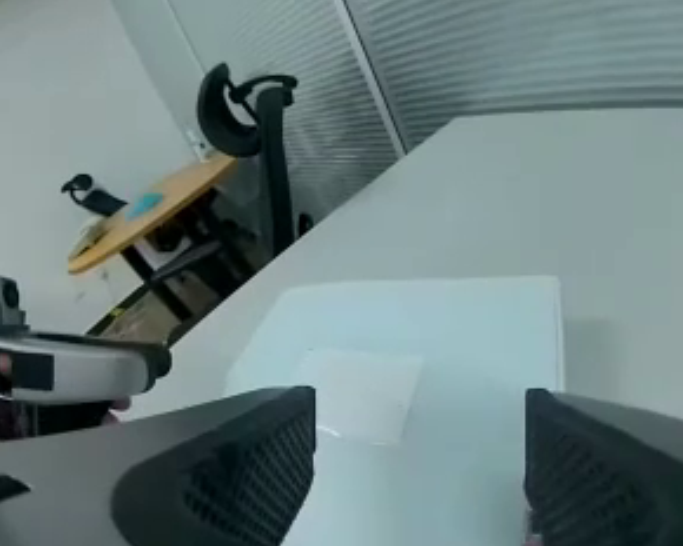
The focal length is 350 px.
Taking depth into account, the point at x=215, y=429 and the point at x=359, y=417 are six inches apart.
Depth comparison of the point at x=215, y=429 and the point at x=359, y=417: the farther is the point at x=359, y=417.
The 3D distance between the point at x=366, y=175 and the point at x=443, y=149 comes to twenty-two inches.
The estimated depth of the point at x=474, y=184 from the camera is eighteen inches.
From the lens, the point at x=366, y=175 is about forty-five inches away.
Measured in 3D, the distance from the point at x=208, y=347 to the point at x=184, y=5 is sixty-one inches.
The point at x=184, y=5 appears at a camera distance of fifty inches.
